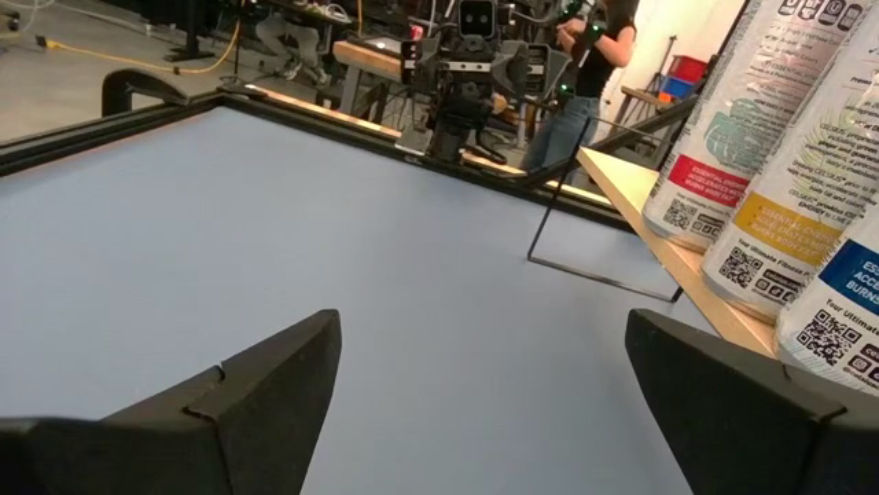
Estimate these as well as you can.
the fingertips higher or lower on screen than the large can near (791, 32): Lower.
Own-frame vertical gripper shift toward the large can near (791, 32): Up.
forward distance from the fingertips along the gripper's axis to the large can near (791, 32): 149 mm.
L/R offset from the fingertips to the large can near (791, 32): Right 164 mm.
